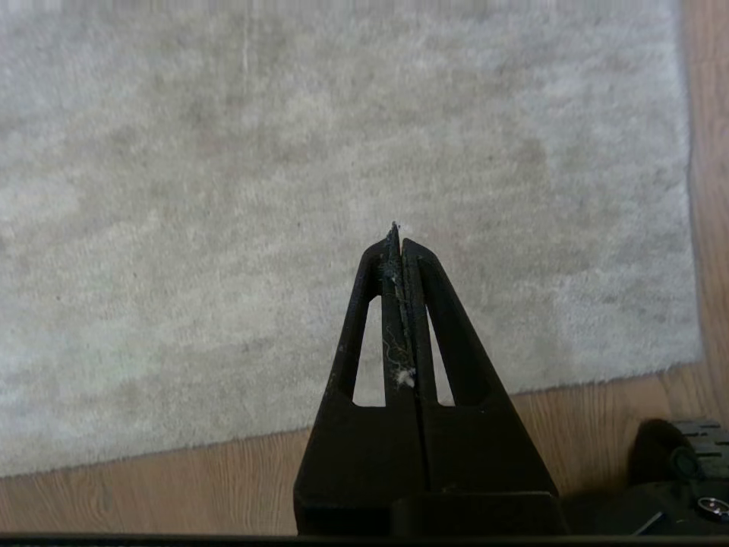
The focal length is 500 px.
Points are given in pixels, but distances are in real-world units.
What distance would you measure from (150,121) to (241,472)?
429 mm

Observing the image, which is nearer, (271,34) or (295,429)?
(271,34)

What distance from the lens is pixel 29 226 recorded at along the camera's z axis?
0.556 meters

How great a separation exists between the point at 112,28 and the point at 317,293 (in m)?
0.370

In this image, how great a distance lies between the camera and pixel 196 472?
1.964 feet

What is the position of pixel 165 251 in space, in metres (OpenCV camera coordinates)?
(-0.230, -0.025, 0.558)

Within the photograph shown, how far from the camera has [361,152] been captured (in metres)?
0.546

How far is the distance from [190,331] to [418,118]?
0.357 m

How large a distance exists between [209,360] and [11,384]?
0.255 metres

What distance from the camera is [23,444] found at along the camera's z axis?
1.958ft

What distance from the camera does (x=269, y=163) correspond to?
54.7 cm

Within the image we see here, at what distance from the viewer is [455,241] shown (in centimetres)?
55.4

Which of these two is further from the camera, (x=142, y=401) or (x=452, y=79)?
(x=142, y=401)

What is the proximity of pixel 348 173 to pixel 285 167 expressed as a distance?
7.2cm

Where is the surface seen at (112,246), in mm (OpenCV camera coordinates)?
(-293, -31, 559)

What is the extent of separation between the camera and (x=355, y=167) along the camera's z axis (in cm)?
54.8

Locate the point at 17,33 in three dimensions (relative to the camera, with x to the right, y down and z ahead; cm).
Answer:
(-38.5, -26.7, 53.3)

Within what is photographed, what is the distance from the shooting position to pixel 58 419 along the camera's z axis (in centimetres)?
59.1

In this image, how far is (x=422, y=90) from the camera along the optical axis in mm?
540

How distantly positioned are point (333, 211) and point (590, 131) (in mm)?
296
